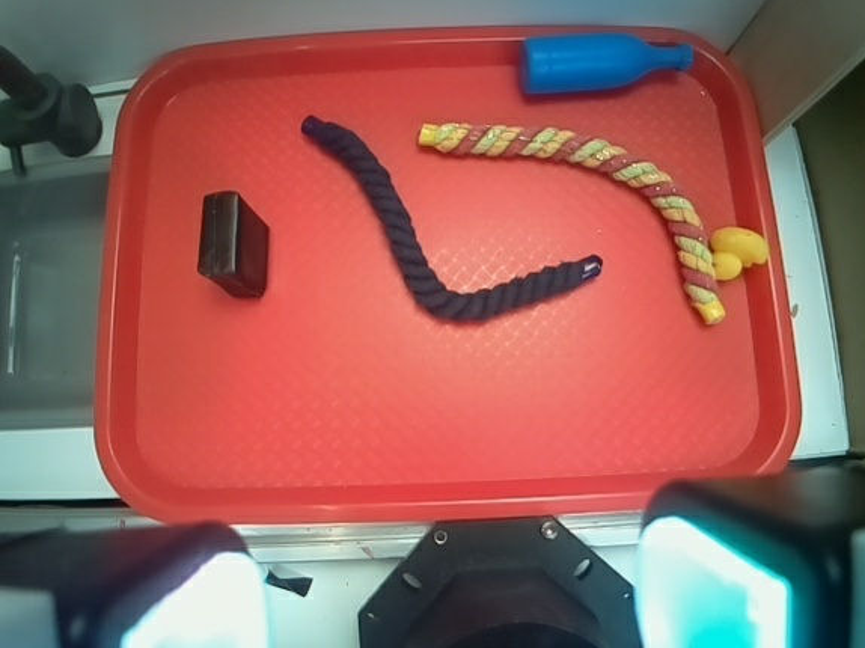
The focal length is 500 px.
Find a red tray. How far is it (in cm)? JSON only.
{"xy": [454, 407], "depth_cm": 30.2}
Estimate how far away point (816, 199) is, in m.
0.32
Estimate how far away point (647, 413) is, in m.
0.30
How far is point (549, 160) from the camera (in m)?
0.32
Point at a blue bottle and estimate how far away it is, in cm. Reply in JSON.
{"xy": [596, 64], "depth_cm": 30.1}
